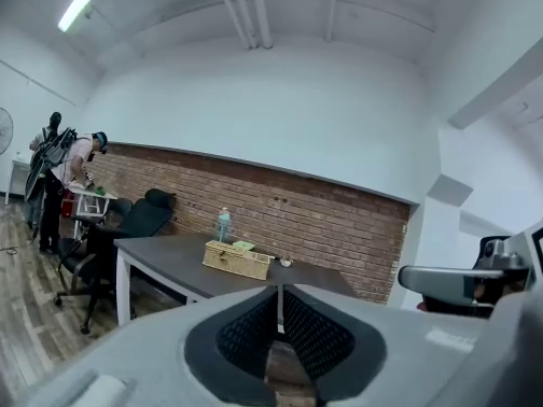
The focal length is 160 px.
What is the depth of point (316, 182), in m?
1.33
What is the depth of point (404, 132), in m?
1.17
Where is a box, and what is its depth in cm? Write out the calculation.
Pixel: (236, 257)
Edge pixels: (204, 251), (269, 269)
Size in pixels = sqrt((269 - 204)^2 + (269 - 251)^2) = 67 px
Actual size ≈ 31.9 cm
Distance from the camera = focal length * actual size / size in pixels = 160 * 31.9 / 67 = 76.2 cm
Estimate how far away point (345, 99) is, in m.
1.23
